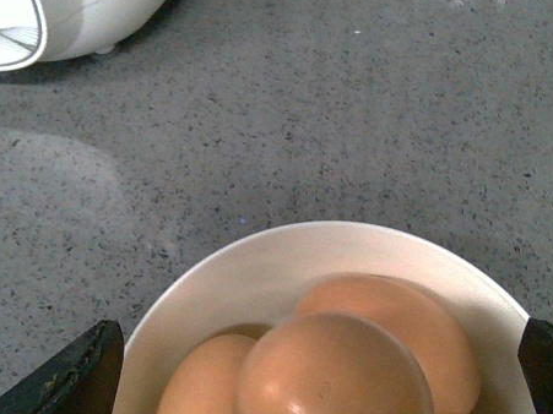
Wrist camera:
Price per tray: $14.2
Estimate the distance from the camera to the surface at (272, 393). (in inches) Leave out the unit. 3.5
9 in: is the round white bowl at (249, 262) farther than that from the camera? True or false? false
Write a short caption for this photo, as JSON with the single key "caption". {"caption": "Brown eggs in a white bowl on a speckled grey surface"}
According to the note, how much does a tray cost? A tray costs $14.2.
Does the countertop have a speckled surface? Yes, it's speckled.
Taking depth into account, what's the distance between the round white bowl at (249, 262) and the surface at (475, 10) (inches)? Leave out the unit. 9.1
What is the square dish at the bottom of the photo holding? The dish is round; it holds eggs.
